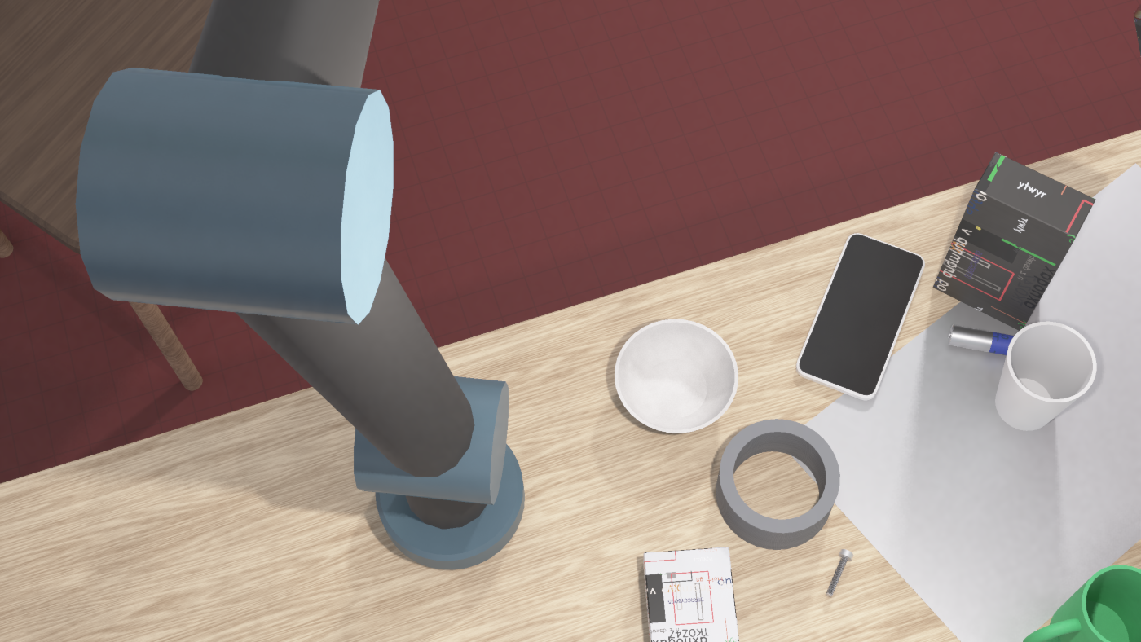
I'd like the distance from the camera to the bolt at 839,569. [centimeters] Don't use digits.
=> One hundred twenty-nine centimetres
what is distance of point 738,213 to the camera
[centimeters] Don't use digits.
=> Two hundred thirty-six centimetres
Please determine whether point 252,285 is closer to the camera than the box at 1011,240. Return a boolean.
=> True
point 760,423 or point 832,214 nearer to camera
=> Point 760,423
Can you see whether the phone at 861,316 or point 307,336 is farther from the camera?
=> The phone at 861,316
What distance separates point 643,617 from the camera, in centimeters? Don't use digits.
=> One hundred twenty-eight centimetres
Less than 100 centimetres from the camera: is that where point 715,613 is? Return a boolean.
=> False
